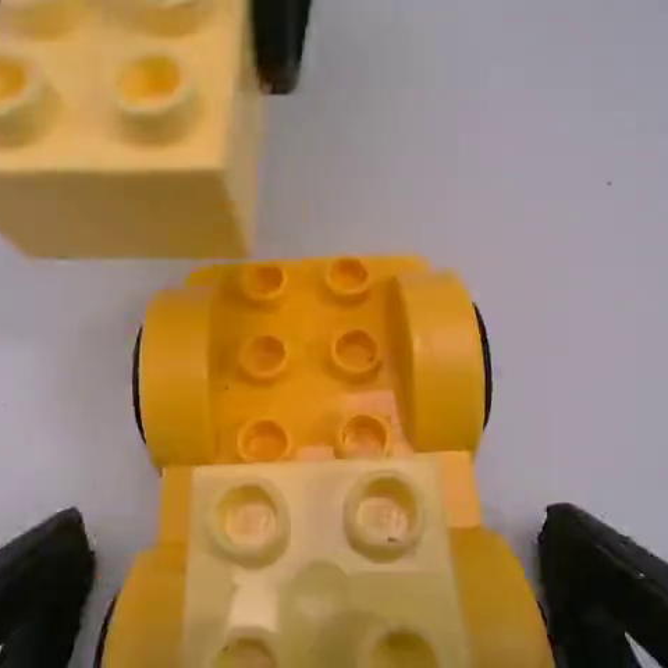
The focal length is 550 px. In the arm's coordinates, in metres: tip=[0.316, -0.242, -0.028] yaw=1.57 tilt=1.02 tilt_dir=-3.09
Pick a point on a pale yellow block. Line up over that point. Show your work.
Pale yellow block: pixel (105, 135)
Going straight down, the gripper lands at: (316, 536)
Offset right in the picture ≈ -0.018 m
Offset up in the picture ≈ 0.029 m
Picture right, in the arm's axes = (cos(yaw), sin(yaw)) = (cos(1.57), sin(1.57)) = (0.001, 1.000)
Picture up, in the arm's axes = (-sin(yaw), cos(yaw)) = (-1.000, 0.001)
Move = offset right × picture right + offset up × picture up = -0.018 × (0.001, 1.000) + 0.029 × (-1.000, 0.001) = (-0.029, -0.018) m
New position = tip + move = (0.316, -0.242) + (-0.029, -0.018) = (0.287, -0.260) m
Length of the move = √((-0.029)² + (-0.018)²) = 0.034 m
Lined up to begin with (within 0.02 m)? 0.034 ≥ 0.02, so no
